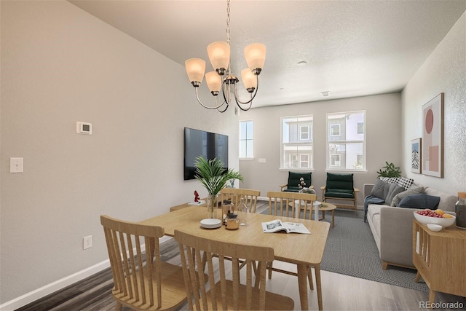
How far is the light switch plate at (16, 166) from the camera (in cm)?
186.9
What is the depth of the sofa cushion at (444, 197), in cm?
244.5
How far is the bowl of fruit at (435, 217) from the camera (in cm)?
196.1
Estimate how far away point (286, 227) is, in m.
1.666
